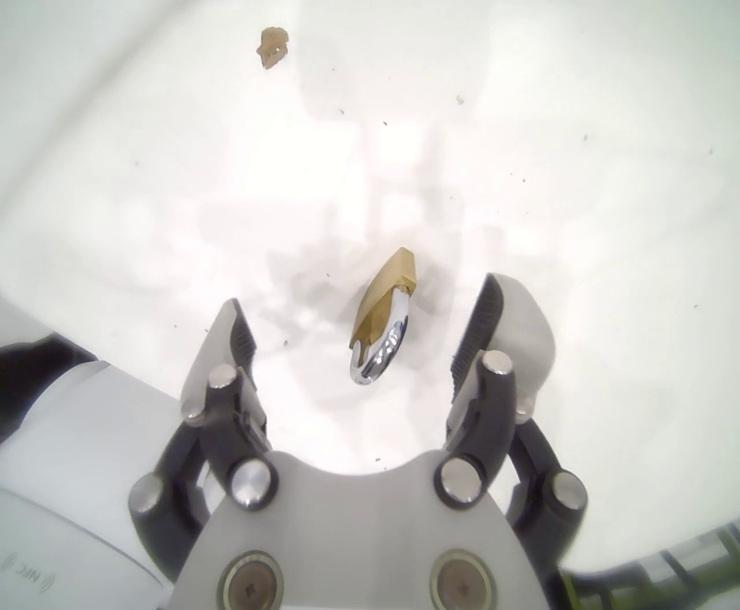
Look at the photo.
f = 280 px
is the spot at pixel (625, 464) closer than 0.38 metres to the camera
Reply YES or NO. YES
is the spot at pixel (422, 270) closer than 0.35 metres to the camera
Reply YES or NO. YES
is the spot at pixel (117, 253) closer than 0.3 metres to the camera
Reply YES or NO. YES
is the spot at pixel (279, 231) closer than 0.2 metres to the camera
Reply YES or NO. YES
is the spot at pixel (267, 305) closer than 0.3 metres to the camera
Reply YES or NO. YES
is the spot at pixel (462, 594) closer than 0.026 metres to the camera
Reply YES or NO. NO
